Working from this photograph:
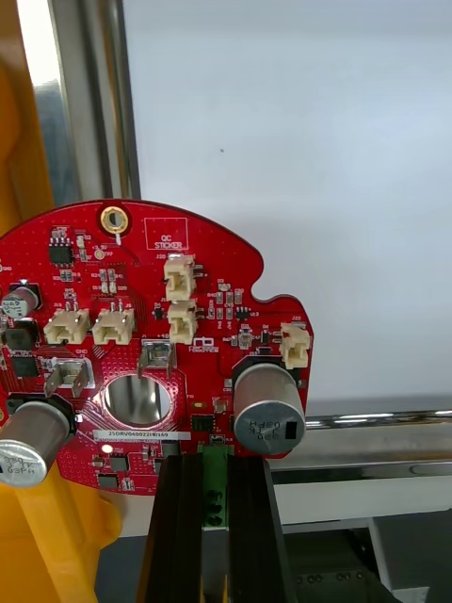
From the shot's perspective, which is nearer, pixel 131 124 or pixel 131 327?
pixel 131 327

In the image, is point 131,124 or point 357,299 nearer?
point 131,124

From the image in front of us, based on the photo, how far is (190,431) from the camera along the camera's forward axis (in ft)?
0.35

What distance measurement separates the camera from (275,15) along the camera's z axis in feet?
0.46

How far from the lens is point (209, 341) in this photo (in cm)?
9.7

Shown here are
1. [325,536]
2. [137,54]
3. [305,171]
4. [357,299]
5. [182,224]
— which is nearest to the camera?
[182,224]

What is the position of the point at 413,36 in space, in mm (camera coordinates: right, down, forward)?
(78, -101, 144)

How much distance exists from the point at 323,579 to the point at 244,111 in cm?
53.3

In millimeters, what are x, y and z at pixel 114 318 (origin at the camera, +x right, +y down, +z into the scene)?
(-25, 7, 92)

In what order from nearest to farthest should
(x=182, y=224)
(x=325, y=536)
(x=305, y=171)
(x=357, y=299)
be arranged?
(x=182, y=224) < (x=305, y=171) < (x=357, y=299) < (x=325, y=536)

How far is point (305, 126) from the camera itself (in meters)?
0.15

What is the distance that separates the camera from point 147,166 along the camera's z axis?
0.16 m

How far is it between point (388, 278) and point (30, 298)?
0.534 ft

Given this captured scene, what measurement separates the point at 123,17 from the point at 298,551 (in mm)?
586

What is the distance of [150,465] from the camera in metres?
0.11

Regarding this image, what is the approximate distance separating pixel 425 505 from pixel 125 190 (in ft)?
0.95

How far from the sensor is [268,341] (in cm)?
9.7

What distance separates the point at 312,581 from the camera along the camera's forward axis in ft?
1.46

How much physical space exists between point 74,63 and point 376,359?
196 millimetres

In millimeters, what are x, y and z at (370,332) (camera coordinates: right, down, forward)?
(82, 21, 198)

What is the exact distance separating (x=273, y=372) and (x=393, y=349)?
0.14 metres

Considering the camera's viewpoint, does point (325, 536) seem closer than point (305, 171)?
No

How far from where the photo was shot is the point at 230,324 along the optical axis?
9.6 cm
